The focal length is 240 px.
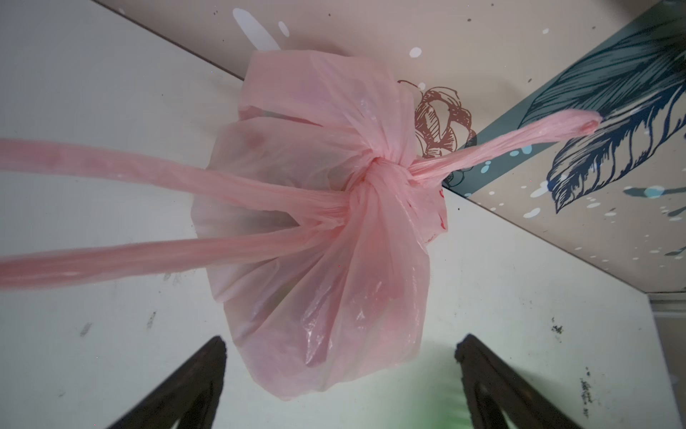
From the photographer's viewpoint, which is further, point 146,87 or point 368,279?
point 146,87

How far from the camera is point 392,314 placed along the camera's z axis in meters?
0.142

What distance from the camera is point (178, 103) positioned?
0.257 metres

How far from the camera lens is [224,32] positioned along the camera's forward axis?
26.8 cm

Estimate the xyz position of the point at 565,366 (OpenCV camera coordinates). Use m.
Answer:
(0.345, 0.226, 0.369)

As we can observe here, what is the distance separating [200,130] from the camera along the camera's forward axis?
25.8cm

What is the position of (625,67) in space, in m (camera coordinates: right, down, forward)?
(0.258, -0.120, 0.218)

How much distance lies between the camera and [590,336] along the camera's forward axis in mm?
413

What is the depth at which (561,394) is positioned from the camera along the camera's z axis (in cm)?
35.0

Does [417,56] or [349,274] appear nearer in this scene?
[349,274]

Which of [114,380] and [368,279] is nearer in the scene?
[368,279]

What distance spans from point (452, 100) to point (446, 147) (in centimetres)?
7.2

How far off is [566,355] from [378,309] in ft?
1.443

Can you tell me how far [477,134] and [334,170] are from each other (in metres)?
0.252

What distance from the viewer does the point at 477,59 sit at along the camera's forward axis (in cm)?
23.9

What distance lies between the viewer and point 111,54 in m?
0.244

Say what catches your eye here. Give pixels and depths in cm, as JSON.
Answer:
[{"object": "knot", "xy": [384, 174], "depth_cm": 15.4}]

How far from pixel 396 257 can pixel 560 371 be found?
0.420 m
